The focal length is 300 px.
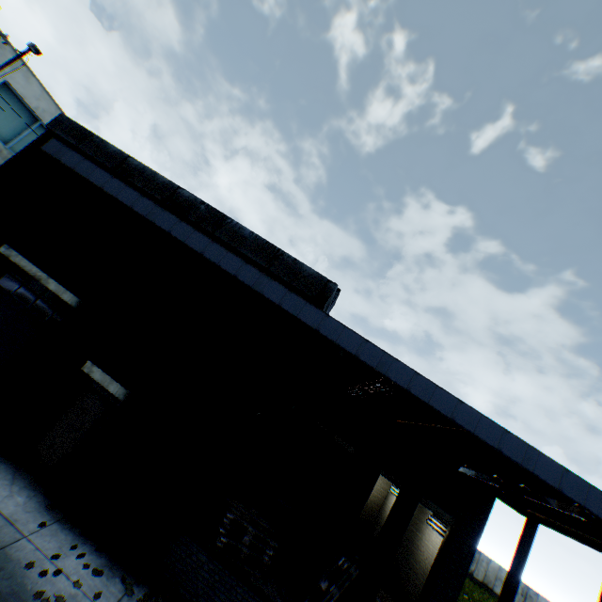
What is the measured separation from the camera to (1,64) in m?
14.3

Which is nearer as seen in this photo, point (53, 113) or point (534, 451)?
point (534, 451)

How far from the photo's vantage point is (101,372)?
22.2ft

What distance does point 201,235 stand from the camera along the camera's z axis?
645 cm

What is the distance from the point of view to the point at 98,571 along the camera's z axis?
5246mm

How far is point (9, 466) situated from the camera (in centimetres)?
610

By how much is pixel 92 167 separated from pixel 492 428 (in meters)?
9.92

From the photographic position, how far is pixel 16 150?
16719 millimetres

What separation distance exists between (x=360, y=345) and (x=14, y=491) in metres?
7.04

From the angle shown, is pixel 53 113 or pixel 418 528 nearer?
pixel 418 528

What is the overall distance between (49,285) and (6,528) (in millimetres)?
4973

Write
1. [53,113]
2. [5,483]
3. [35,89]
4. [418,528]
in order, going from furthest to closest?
[53,113] → [35,89] → [418,528] → [5,483]

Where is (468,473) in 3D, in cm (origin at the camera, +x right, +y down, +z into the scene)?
(484, 497, 867)

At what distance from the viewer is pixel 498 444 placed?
5.29m

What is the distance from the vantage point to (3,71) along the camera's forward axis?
14.4 metres

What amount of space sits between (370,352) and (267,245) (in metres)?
3.95

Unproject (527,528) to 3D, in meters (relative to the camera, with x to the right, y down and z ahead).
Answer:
(6.58, 6.61, 8.76)

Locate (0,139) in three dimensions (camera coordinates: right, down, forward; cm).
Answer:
(-1589, -853, 1591)

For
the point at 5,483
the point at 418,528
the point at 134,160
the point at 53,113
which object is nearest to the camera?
the point at 5,483

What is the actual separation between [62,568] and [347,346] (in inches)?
234

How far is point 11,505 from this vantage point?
210 inches

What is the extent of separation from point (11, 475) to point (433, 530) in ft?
42.2

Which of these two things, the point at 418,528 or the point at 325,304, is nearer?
the point at 325,304
